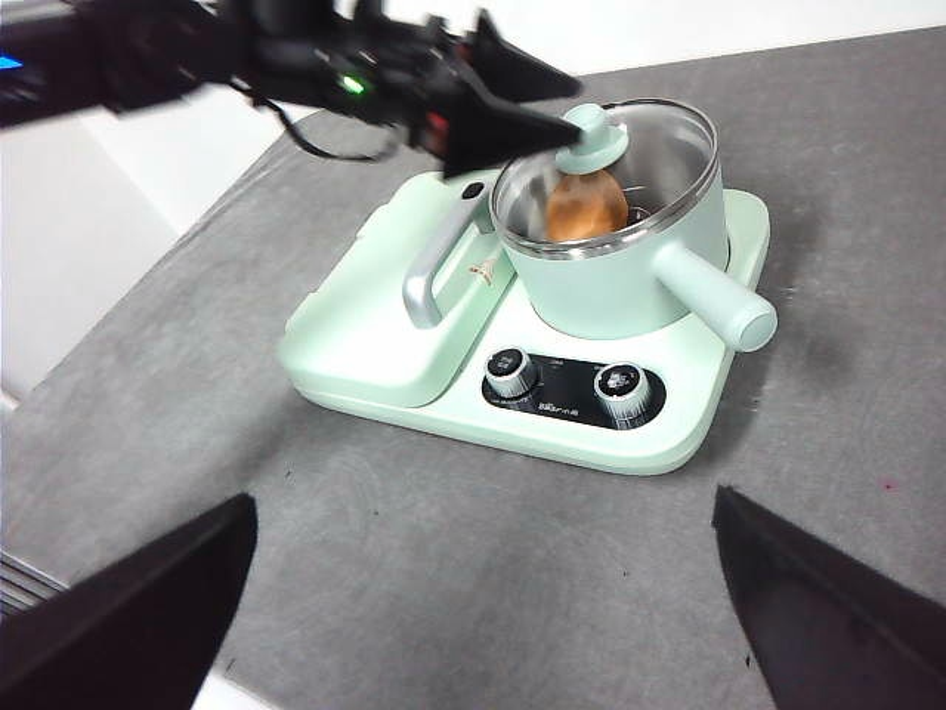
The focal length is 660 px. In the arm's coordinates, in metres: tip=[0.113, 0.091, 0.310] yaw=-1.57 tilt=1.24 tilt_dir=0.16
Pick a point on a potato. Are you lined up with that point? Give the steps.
Potato: pixel (584, 206)
Where the gripper would land if lowered vertically: below the image
Error right in the image ≈ 0.011 m
Error up in the image ≈ 0.328 m
Image right, in the arm's axes = (cos(yaw), sin(yaw)) = (cos(-1.57), sin(-1.57)) = (0.001, -1.000)
Image up, in the arm's axes = (-sin(yaw), cos(yaw)) = (1.000, 0.001)
Move = error right * image right + error up * image up = 0.011 * (0.001, -1.000) + 0.328 * (1.000, 0.001) = (0.328, -0.011) m
Goal = tip + move = (0.113, 0.091) + (0.328, -0.011) = (0.441, 0.080) m
Distance to move = sqrt(0.328^2 + (-0.011)^2) = 0.328 m
Lined up (within 0.02 m)? 0.328 >= 0.02, so no
